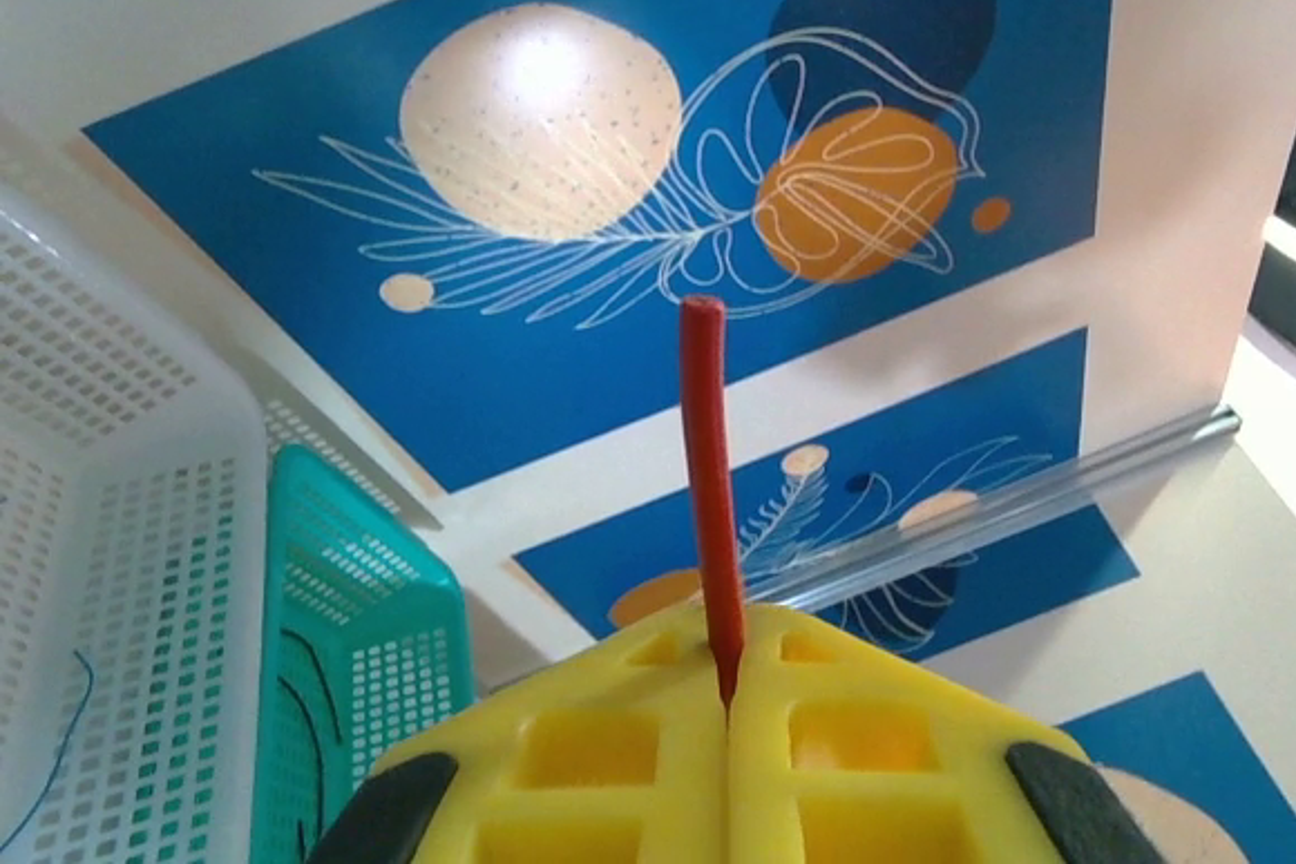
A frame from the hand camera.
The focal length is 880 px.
In which direction, right or left, would the white basket at (130, 438) travel across the frame if it were taken away from the middle?
left
If the camera swivels sideways, in which direction, right or left, does the teal basket at (365, 624) get centred before it is lost?
left
